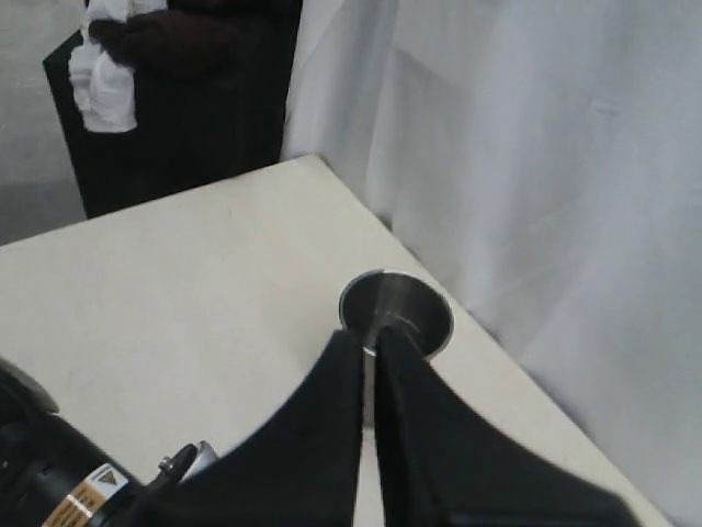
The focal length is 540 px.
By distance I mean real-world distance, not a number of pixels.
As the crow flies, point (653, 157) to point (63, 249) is 0.544 metres.
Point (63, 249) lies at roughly 0.566 metres from the camera.
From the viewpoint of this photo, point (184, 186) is 0.716 metres away.
